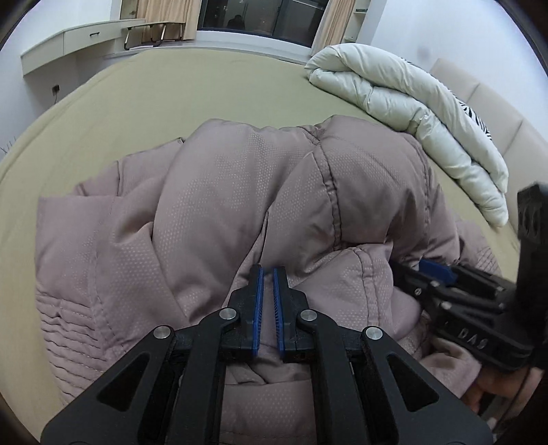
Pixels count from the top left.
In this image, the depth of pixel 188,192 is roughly 0.117 m.
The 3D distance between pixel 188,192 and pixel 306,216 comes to 0.071 m.
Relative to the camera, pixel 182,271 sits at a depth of 0.108 m.
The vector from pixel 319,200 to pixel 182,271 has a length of 0.087 m.
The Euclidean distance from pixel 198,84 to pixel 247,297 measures 0.502 m.
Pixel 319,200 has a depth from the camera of 0.119 m.
